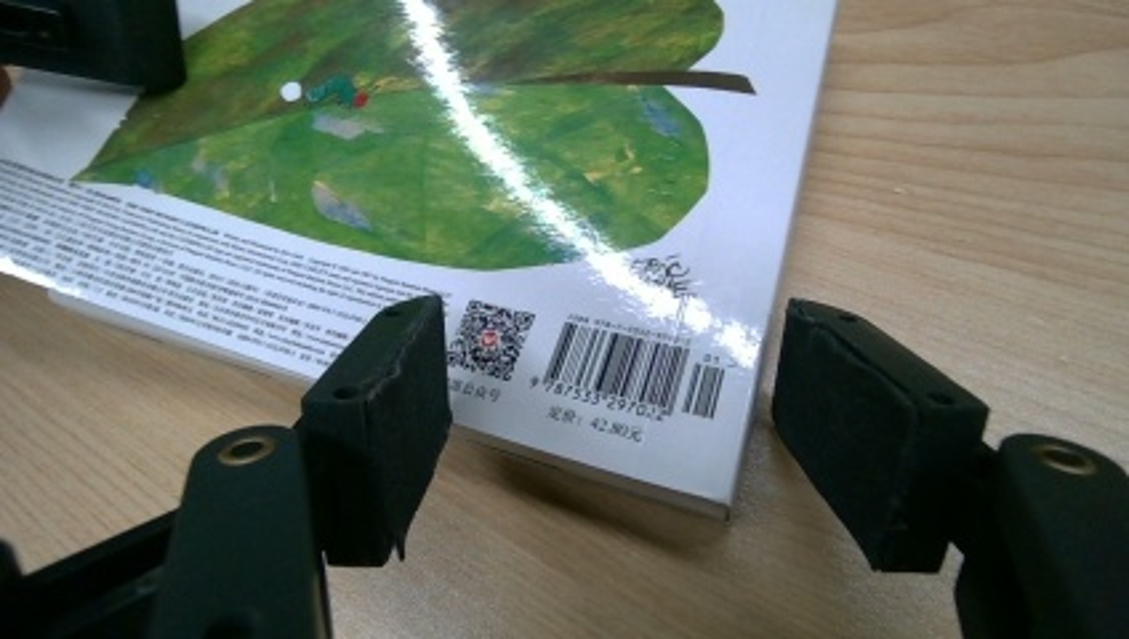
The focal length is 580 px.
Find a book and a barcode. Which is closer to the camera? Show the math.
Book: pixel (523, 158), depth ≈ 11.8 cm
Barcode: pixel (616, 366), depth ≈ 9.2 cm
Compare the depths: 9.2 < 11.8
Closer to the camera: barcode
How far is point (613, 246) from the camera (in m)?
0.10
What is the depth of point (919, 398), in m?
0.06
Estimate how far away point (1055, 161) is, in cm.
12.6
